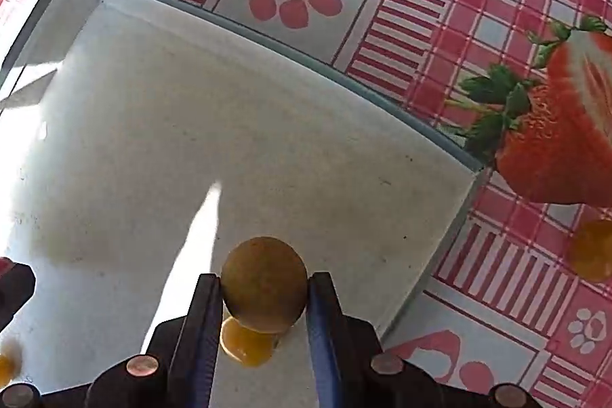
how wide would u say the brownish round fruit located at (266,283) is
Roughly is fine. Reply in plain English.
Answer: The width across the brownish round fruit located at (266,283) works out to 24 millimeters.
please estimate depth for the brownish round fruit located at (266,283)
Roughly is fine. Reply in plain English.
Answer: The depth of the brownish round fruit located at (266,283) is 111 millimeters.
